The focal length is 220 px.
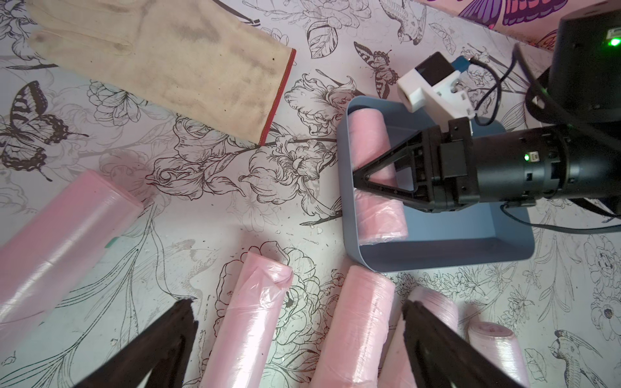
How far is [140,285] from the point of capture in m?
0.19

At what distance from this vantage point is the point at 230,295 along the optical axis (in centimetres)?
20.9

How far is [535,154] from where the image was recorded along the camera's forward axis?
15.2 centimetres

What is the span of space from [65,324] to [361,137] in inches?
11.86

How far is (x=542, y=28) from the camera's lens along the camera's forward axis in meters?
0.47

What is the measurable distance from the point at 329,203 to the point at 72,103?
0.879ft

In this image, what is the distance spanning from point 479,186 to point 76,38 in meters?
0.36

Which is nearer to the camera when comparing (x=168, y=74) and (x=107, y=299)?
(x=107, y=299)

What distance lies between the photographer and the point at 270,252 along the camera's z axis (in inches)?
8.92

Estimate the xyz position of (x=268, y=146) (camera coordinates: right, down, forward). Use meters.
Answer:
(-0.036, -0.047, 0.249)

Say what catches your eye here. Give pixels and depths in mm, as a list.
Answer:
- blue-grey storage box [437, 258]: 263 mm
- worn beige glove [162, 60]: 217 mm

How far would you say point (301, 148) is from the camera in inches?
10.29

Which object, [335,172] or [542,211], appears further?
[542,211]

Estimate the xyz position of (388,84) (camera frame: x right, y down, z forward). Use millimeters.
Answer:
(131, -146, 322)

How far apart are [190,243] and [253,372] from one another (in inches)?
4.55

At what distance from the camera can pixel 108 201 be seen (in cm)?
16.1

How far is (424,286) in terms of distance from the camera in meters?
0.27

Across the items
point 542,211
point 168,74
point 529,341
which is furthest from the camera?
point 542,211
